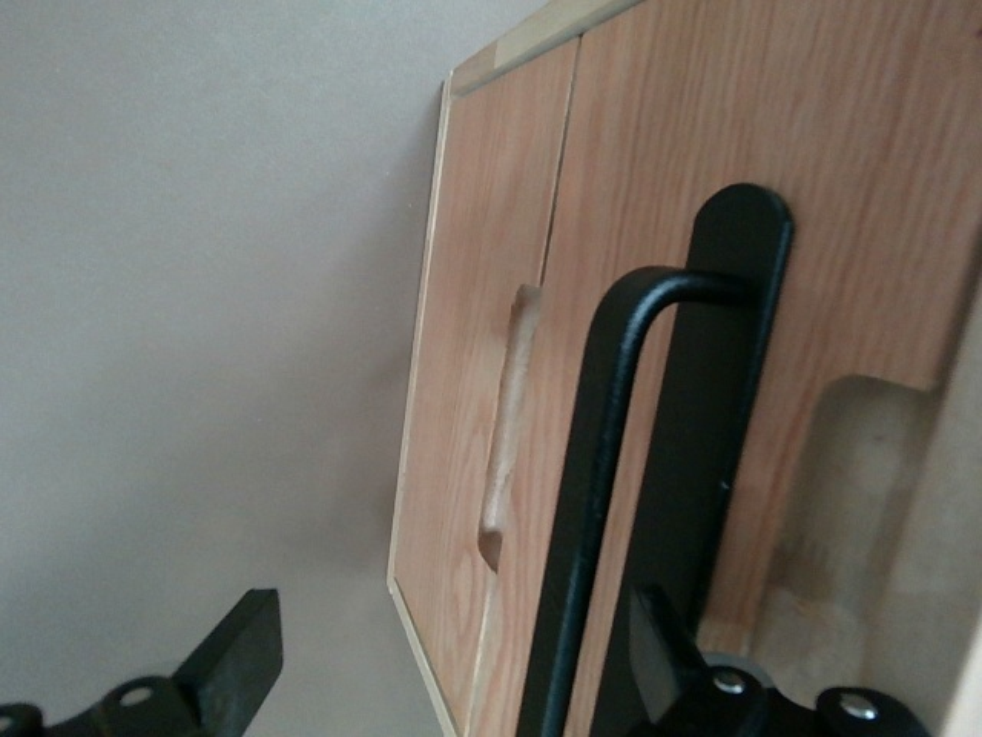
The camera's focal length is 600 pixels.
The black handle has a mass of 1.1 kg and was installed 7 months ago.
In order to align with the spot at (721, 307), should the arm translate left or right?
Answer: Right
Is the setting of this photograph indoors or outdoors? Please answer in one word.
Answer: Indoors
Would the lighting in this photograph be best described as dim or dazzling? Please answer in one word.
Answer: Dim
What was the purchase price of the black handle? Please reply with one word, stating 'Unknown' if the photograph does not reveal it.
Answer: Unknown
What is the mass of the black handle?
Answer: 1.1 kg
